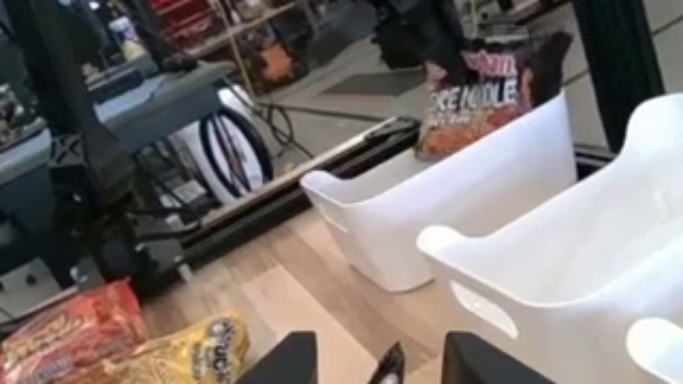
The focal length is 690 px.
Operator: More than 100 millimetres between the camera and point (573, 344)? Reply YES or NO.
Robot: YES
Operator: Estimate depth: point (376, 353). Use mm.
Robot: 445 millimetres
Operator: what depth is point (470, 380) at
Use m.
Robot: 0.087 metres
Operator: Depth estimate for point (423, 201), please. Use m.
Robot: 0.502 metres
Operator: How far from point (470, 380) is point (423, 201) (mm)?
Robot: 418 millimetres
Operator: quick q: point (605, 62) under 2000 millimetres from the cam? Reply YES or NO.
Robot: YES
